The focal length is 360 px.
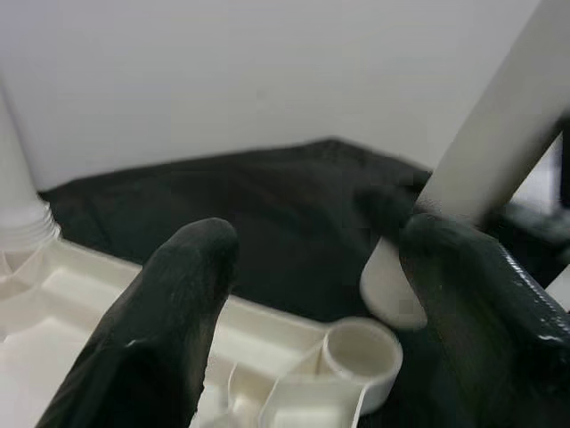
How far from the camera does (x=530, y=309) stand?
2.37 inches

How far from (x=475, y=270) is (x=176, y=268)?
5.7 centimetres

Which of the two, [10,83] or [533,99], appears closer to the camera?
[533,99]

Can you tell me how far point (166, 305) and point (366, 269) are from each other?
195 millimetres

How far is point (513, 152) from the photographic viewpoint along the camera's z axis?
17.3 cm

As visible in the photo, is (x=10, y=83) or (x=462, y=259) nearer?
(x=462, y=259)

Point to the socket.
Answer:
(361, 352)

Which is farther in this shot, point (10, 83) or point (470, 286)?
point (10, 83)

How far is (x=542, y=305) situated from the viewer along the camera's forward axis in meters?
0.060

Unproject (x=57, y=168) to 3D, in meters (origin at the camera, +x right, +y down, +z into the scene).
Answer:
(-0.288, -0.056, 0.442)

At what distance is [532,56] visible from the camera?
0.161 m

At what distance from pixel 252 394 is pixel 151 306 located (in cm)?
20.5

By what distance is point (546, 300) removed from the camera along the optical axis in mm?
61

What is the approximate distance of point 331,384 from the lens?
230 mm

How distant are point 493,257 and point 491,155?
0.420 ft

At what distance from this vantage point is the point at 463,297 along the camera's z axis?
2.82 inches

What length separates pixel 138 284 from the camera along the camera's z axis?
65mm

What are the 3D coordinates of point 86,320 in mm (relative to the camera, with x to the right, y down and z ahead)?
(-164, 86, 289)
